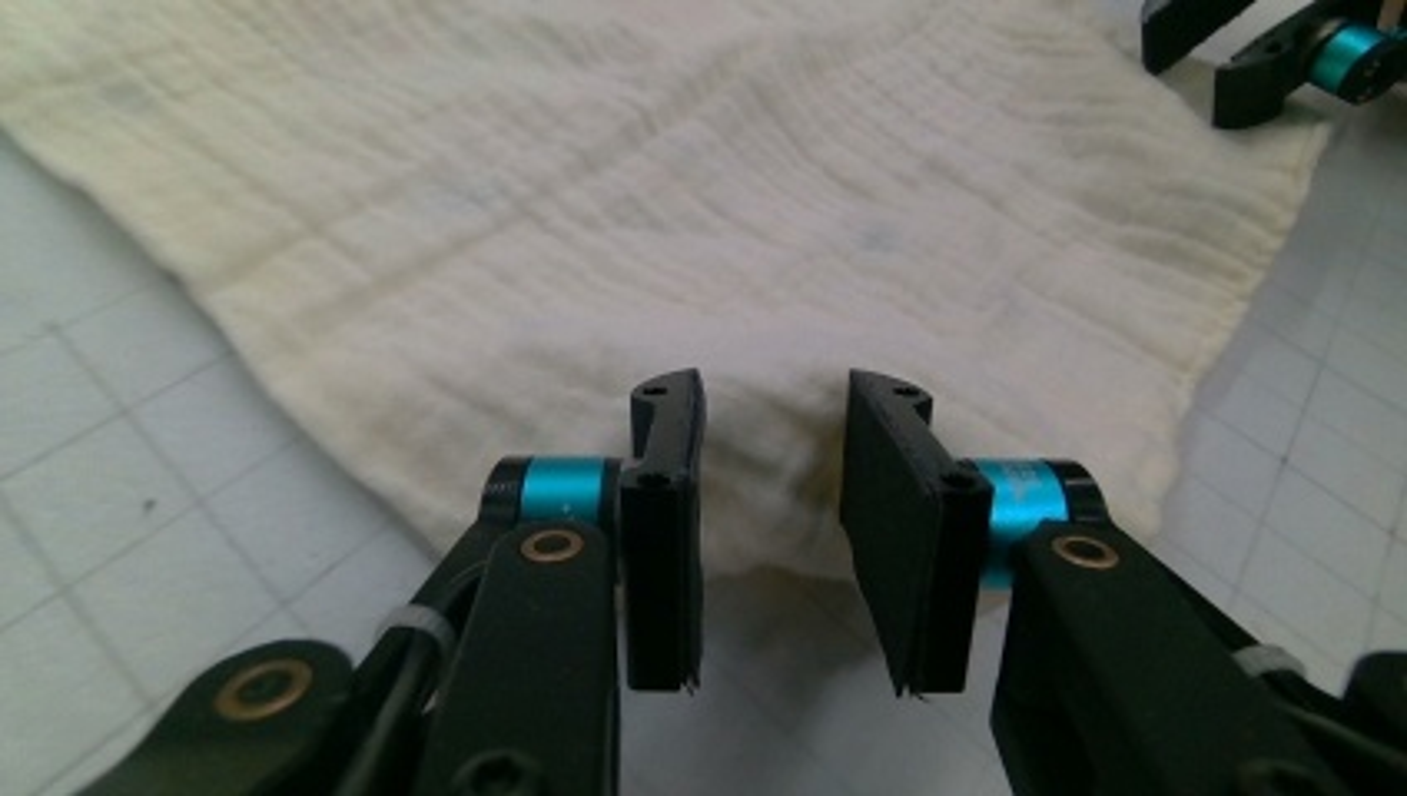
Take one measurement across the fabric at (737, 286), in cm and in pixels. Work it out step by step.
Actual size ~ 25.0 cm
Opposite edges: (187, 286), (1252, 286)
Size in the image = 1252 - 187 = 1065 px
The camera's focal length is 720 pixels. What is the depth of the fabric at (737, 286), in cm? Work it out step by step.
Depth = focal length * actual size / size in the image = 720 * 25.0 / 1065 = 16.9 cm
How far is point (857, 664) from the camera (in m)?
0.117
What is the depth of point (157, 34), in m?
0.175
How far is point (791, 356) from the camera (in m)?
0.126
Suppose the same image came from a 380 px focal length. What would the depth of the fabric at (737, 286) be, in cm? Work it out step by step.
Depth = focal length * actual size / size in the image = 380 * 25.0 / 1065 = 8.9 cm
